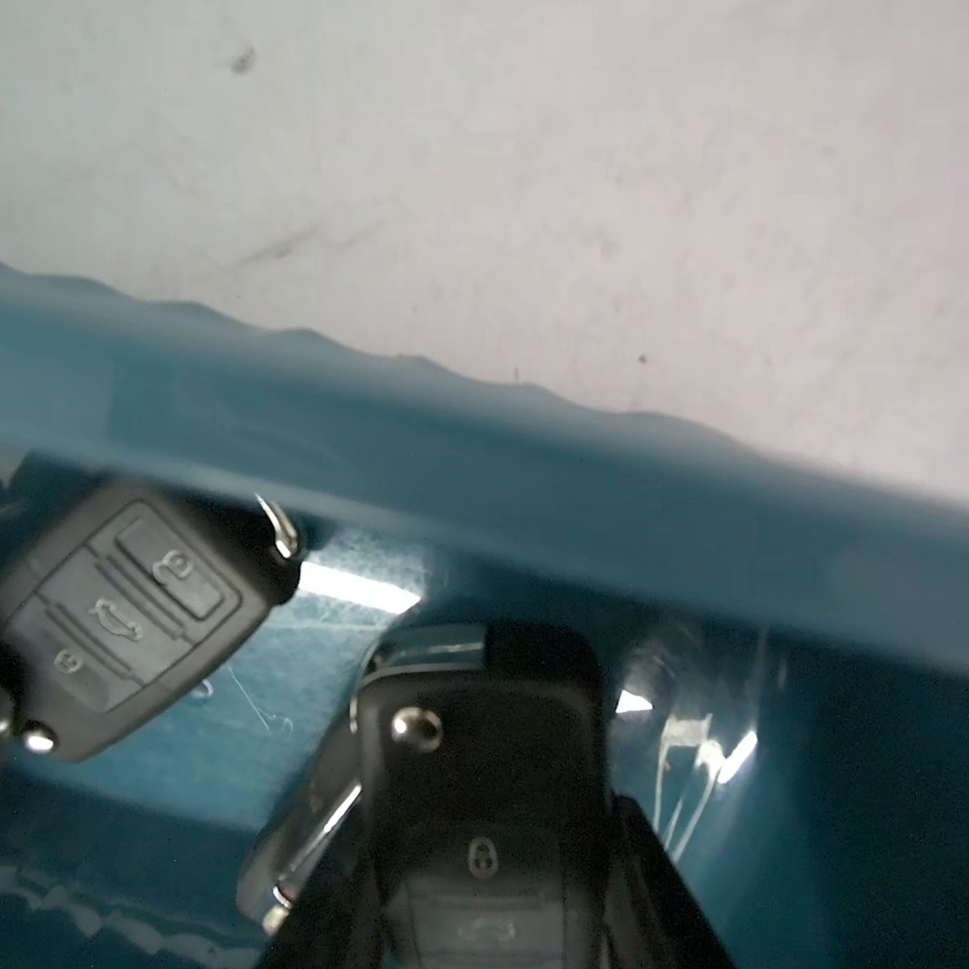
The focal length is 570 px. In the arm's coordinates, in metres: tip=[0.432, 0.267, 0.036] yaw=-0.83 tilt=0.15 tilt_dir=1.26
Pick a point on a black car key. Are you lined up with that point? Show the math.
Black car key: at (153, 578)
Spot straight below the gripper: (507, 767)
Gap right in the picture ≈ -0.053 m
Gap up in the picture ≈ 0.041 m
Picture right, in the arm's axes = (cos(yaw), sin(yaw)) = (cos(-0.83), sin(-0.83)) = (0.675, -0.738)
Picture up, in the arm's axes = (-sin(yaw), cos(yaw)) = (0.738, 0.675)
Move = gap right × picture right + gap up × picture up = -0.053 × (0.675, -0.738) + 0.041 × (0.738, 0.675) = (-0.006, 0.067) m
Goal = tip + move = (0.432, 0.267) + (-0.006, 0.067) = (0.426, 0.334) m
Distance to move = √((-0.006)² + 0.067²) = 0.067 m
Lined up (within 0.02 m)? 0.067 ≥ 0.02, so no
